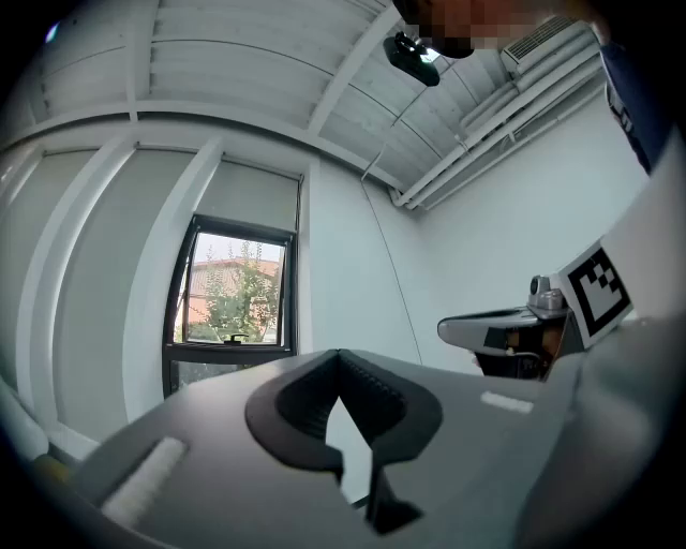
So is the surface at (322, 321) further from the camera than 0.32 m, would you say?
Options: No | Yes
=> Yes
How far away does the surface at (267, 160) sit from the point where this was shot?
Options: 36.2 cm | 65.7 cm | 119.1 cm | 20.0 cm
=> 119.1 cm
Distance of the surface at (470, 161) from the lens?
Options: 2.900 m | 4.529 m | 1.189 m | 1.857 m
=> 1.189 m
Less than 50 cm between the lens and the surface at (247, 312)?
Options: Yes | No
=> No
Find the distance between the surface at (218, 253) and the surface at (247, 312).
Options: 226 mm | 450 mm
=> 450 mm
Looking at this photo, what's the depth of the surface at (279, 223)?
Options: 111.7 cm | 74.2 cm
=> 111.7 cm
